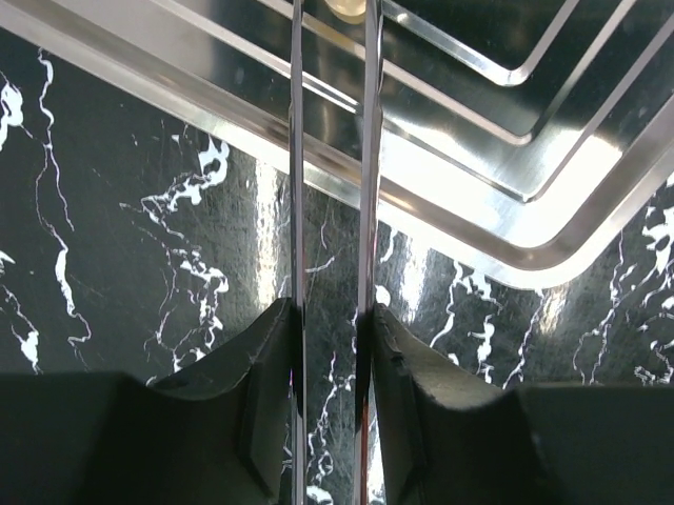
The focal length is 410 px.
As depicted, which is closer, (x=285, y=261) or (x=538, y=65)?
(x=538, y=65)

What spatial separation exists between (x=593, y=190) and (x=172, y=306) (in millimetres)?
251

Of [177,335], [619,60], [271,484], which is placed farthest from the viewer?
[177,335]

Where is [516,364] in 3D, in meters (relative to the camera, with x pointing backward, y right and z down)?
(-0.265, 0.115, 0.070)

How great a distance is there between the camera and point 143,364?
0.281m

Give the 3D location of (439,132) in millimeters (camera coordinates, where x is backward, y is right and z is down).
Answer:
(-204, 50, -62)

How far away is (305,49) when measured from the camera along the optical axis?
0.191m

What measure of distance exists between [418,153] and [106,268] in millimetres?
196

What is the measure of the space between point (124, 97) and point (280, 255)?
0.373 ft

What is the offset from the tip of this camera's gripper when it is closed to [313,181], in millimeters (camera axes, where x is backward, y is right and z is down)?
(-59, -11, -57)

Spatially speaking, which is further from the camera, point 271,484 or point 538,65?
point 538,65

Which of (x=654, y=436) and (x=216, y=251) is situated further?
(x=216, y=251)

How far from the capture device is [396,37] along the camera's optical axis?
187 mm

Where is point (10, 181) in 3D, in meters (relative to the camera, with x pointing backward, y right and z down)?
(-0.227, -0.184, -0.042)

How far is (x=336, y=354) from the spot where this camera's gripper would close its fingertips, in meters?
0.127

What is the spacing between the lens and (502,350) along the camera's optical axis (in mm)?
260

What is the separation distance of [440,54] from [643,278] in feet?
0.567

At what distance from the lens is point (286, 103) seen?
0.658ft

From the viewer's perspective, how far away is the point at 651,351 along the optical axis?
0.839 ft

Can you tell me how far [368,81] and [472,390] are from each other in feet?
0.533

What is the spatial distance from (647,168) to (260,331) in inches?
8.03

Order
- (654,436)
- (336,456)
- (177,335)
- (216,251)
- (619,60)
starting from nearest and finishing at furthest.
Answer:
(654,436) → (619,60) → (216,251) → (177,335) → (336,456)

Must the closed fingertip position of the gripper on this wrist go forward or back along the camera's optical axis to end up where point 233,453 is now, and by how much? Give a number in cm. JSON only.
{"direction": "back", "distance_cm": 8.2}

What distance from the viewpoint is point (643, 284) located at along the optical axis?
23.6cm

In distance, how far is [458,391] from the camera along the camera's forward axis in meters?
0.069

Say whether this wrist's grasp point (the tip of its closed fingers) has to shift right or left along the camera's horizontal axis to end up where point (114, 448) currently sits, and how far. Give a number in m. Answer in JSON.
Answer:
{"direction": "left", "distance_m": 0.019}

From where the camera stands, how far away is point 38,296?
0.853 feet
